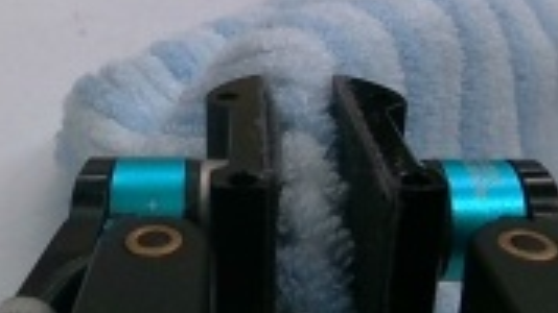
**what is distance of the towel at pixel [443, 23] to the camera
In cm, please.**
About 17.3 centimeters

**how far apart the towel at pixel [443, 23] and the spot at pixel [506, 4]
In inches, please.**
About 1.2 inches

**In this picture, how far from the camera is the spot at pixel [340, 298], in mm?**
About 95 millimeters

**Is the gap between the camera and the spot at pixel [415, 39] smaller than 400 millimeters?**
Yes

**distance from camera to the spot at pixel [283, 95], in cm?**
About 12.2 centimeters

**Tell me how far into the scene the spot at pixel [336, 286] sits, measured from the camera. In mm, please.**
About 95 millimeters

